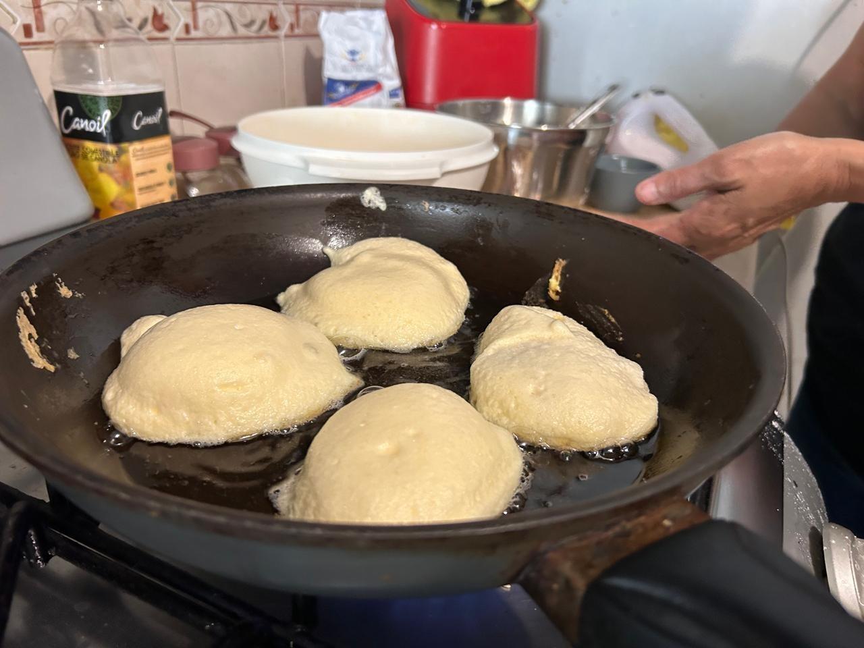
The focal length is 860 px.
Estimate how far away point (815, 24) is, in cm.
111.4
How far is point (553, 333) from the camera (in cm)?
68.6
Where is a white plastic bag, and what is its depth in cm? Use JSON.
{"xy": [360, 59], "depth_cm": 102.1}
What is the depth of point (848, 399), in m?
0.918
